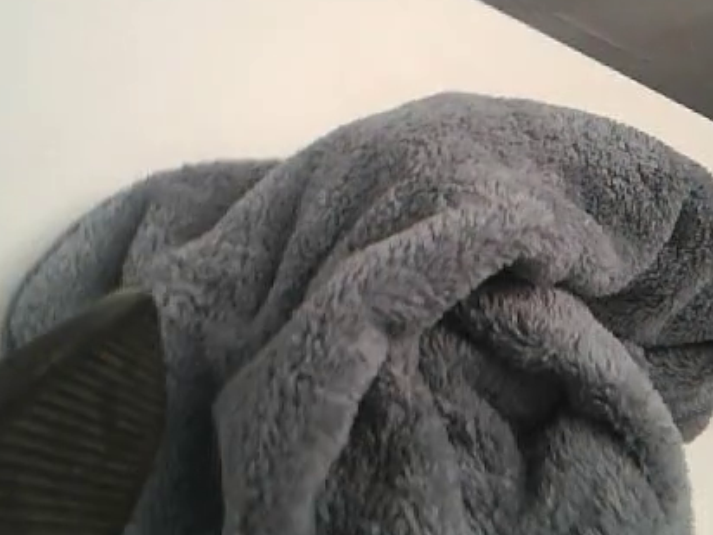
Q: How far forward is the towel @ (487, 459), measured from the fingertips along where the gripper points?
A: 7.4 centimetres
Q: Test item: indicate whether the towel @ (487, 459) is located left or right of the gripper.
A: right
